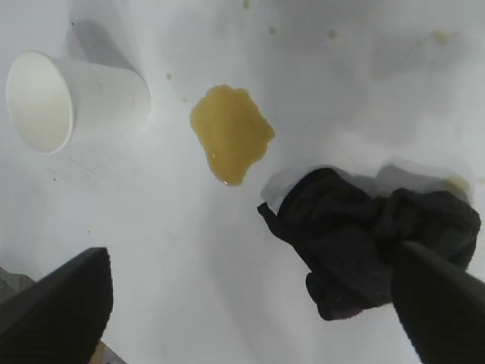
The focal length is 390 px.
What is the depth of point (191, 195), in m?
0.313
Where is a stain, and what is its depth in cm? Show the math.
Pixel: (235, 134)
Edge pixels: (205, 95), (252, 164)
Apparent span = sqrt((252 - 205)**2 + (164 - 95)**2) = 83 px
Physical span ~ 6.3 cm
Distance = focal length * physical span / apparent span = 390 * 6.3 / 83 = 29.6 cm
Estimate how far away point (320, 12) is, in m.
0.238
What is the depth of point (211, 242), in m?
0.311
